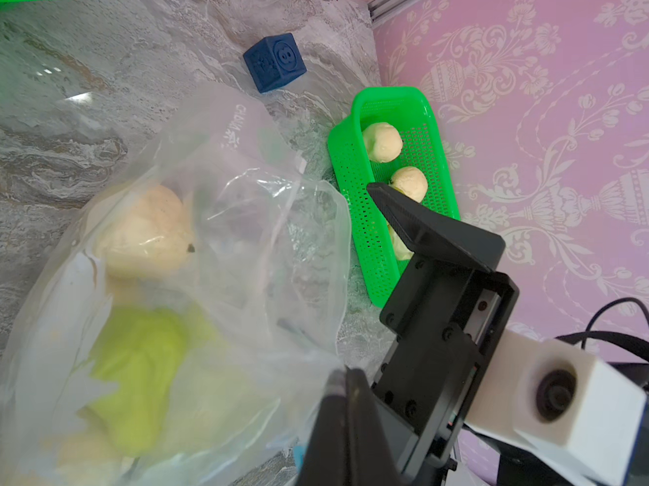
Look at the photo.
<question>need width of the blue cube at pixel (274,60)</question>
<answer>Around 7.3 cm</answer>
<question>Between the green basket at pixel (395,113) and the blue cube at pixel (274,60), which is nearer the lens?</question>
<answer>The blue cube</answer>
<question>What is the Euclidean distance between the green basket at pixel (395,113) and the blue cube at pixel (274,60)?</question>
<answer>Around 29.7 cm</answer>
